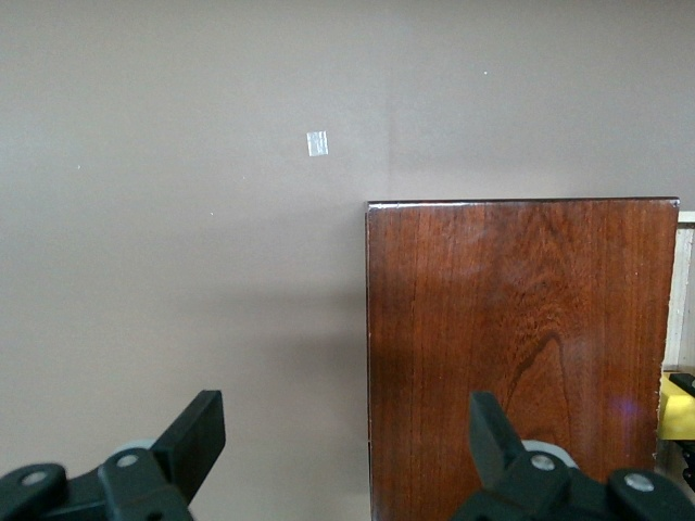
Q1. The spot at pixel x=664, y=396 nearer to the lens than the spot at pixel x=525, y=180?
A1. Yes.

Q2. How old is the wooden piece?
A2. Can't tell its age from the photo

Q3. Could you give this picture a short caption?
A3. A black two-fingered gripper is open near a glossy brown wooden panel and a plain grey surface.

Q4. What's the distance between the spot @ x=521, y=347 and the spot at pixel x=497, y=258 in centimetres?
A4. The distance is about 8.1 centimeters.

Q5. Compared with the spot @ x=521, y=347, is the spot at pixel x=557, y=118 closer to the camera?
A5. No.

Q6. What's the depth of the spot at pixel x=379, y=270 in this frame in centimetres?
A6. 35.1 centimeters, roughly.

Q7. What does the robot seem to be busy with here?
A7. Unclear; its gripper is open and empty

